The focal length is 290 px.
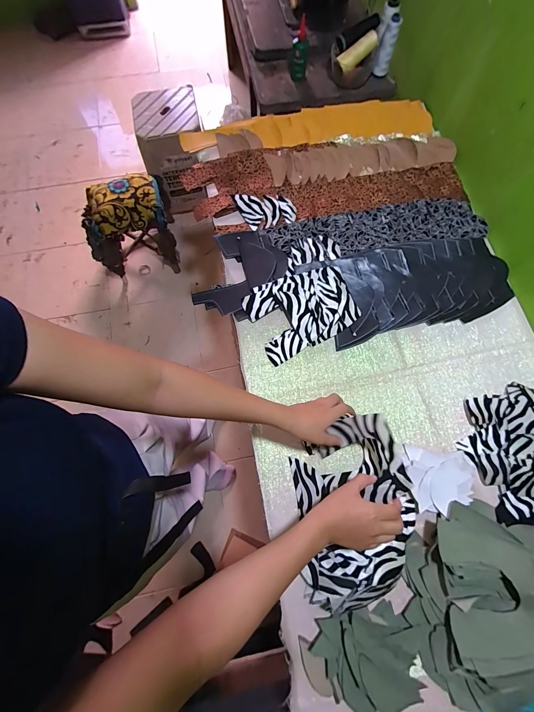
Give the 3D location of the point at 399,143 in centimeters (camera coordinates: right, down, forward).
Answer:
(33.0, -53.0, 71.5)

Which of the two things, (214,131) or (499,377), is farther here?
(214,131)

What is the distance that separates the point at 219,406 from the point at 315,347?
27.0 centimetres

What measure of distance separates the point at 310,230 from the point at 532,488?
25.12 inches

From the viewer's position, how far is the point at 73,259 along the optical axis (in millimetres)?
1544

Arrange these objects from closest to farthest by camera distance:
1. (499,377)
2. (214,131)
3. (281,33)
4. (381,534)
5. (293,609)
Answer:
(381,534)
(293,609)
(499,377)
(214,131)
(281,33)

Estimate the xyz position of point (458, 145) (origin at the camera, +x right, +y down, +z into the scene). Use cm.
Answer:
(47.3, -52.0, 70.8)

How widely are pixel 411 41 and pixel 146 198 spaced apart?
39.71 inches

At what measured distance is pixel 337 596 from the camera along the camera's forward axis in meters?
0.432

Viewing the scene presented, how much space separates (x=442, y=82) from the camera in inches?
29.30

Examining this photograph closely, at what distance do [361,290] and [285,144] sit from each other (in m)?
0.435

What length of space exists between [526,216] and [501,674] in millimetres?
754

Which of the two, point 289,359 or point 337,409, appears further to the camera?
point 289,359

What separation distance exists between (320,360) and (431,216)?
43.3 centimetres

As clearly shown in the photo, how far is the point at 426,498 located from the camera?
0.487 m

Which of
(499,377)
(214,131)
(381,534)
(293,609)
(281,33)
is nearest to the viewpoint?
(381,534)

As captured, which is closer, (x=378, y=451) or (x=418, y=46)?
(x=378, y=451)

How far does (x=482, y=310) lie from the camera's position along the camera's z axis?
23.73 inches

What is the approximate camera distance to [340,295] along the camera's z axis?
1.943 feet

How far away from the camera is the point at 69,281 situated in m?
1.512

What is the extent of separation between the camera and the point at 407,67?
0.867 metres

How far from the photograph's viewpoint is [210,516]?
117.6 cm

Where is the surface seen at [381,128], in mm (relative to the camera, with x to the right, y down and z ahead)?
(296, -588, 742)
